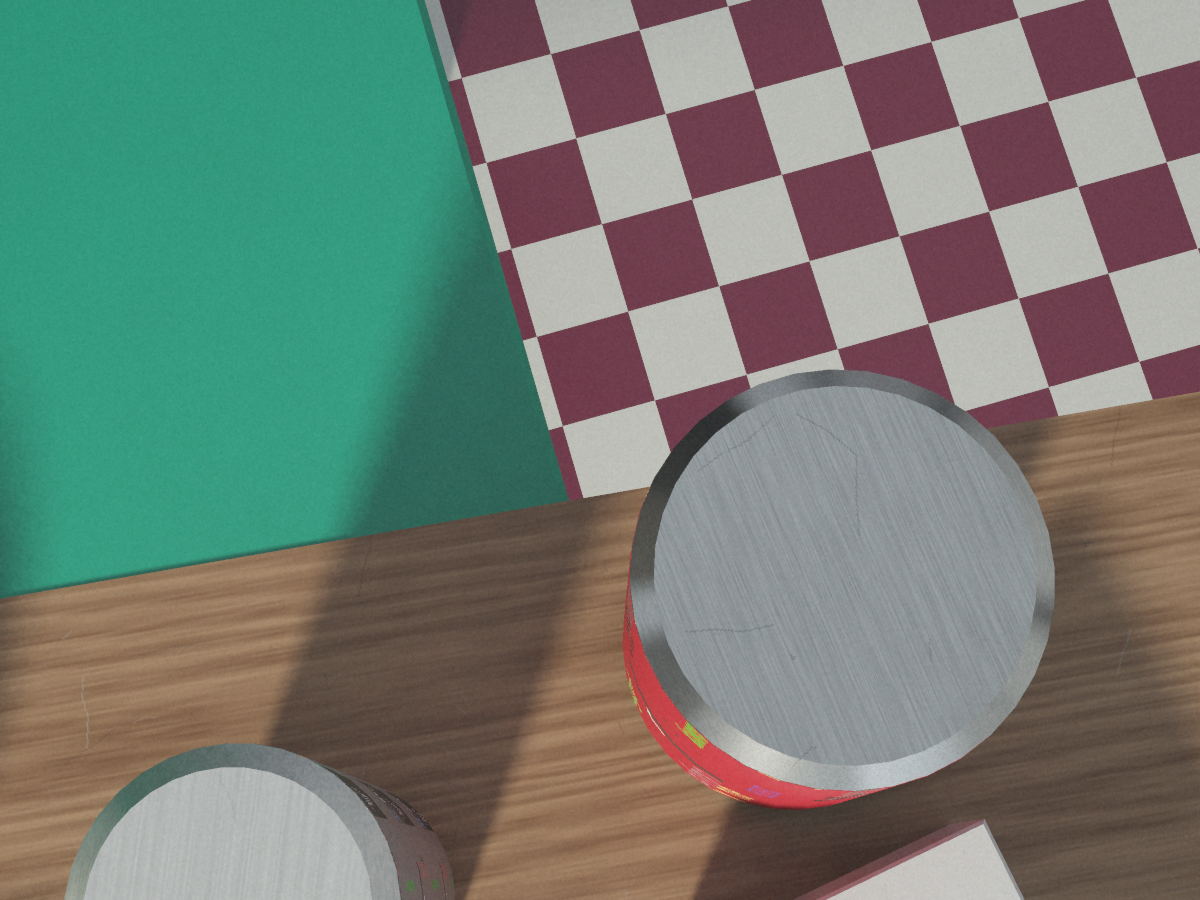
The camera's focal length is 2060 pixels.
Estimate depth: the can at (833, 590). 35.4 centimeters.
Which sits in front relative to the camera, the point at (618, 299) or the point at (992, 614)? The point at (992, 614).
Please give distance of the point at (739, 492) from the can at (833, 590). 2.3 centimeters.
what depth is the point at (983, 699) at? 35.0 centimeters.
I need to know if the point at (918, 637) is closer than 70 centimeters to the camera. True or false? True.
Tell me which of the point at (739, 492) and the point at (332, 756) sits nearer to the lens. The point at (739, 492).
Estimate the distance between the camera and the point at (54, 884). 45.1 centimeters.
